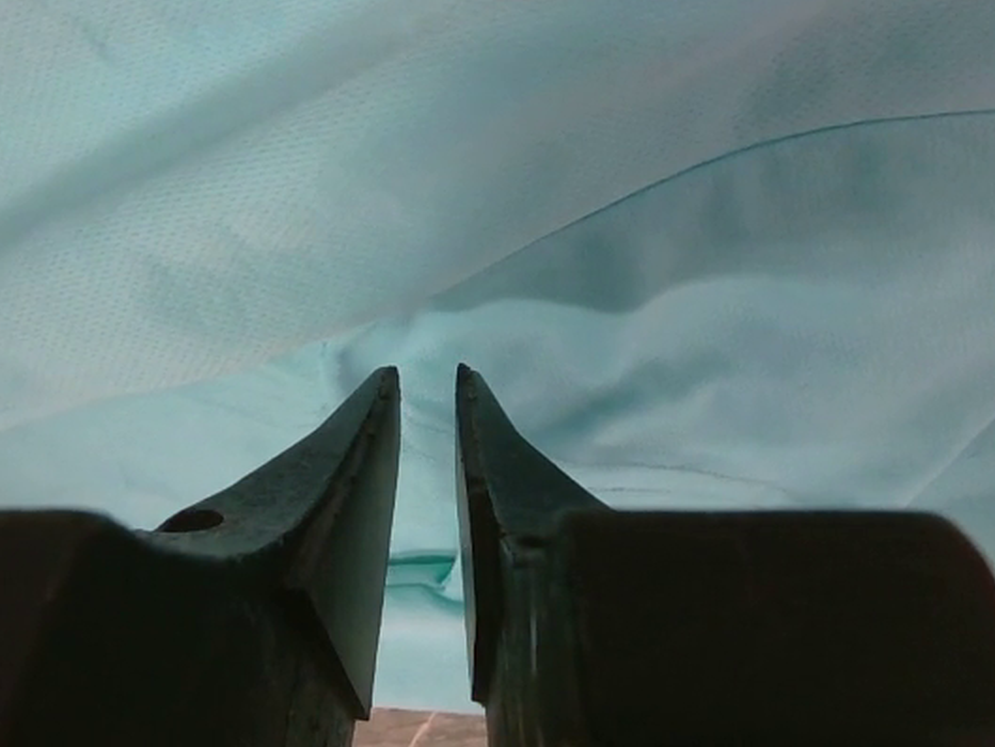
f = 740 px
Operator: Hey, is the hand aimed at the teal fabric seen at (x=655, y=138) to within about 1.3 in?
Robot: Nope
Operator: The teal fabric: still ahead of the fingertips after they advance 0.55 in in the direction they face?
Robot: Yep
